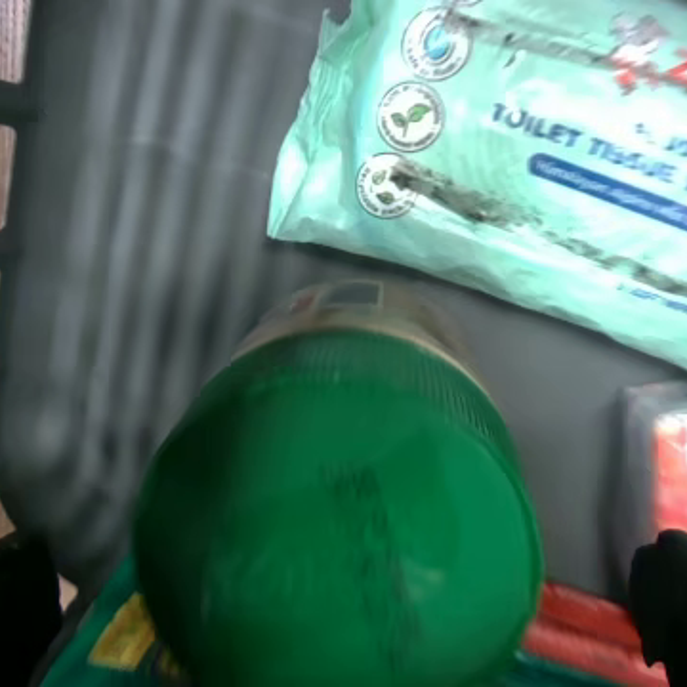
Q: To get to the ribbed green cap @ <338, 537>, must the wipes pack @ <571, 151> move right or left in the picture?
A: left
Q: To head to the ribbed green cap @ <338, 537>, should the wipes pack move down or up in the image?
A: down
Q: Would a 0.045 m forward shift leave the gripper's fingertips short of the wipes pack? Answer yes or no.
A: yes
